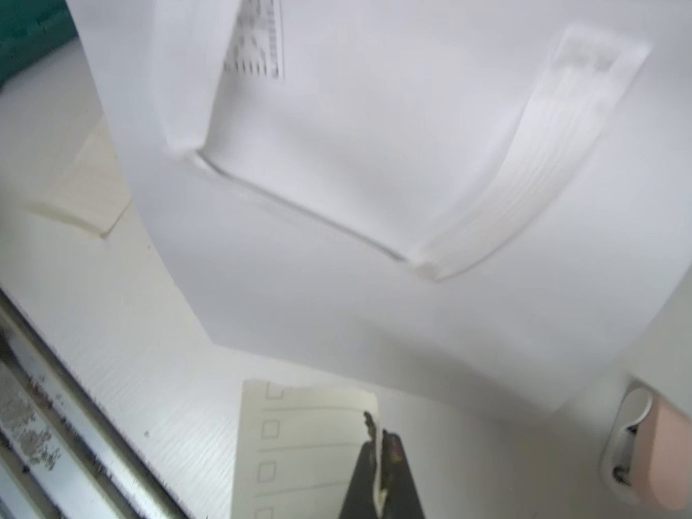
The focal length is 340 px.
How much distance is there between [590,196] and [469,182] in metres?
0.04

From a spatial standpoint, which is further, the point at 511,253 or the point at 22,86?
the point at 22,86

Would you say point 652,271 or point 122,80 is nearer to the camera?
point 652,271

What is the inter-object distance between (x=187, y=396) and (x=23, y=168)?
0.26 meters

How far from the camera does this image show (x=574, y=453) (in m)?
0.22

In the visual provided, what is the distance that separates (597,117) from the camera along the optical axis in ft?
0.31

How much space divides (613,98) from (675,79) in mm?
13

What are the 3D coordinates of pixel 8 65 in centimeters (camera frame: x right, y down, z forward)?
(-32.6, -17.5, 36.7)

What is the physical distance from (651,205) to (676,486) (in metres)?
0.20

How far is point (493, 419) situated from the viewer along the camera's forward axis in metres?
0.23

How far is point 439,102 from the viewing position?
0.363 ft

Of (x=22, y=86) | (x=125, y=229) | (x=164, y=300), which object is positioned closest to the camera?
(x=164, y=300)

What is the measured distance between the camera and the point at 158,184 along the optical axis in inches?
6.47

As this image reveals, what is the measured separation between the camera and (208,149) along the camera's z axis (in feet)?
0.47

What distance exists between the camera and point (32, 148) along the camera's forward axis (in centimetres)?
35.0

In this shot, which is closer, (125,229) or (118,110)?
(118,110)

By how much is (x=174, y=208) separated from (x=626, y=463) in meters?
0.31

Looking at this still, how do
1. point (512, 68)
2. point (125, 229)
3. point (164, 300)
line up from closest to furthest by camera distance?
1. point (512, 68)
2. point (164, 300)
3. point (125, 229)

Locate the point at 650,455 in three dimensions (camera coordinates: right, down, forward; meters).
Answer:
(0.198, 0.119, 0.205)

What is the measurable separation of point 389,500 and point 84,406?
273 mm

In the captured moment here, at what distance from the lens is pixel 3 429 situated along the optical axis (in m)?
0.25

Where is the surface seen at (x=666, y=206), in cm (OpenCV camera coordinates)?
(10.1, -1.6, 10.0)

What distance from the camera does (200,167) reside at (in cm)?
15.1
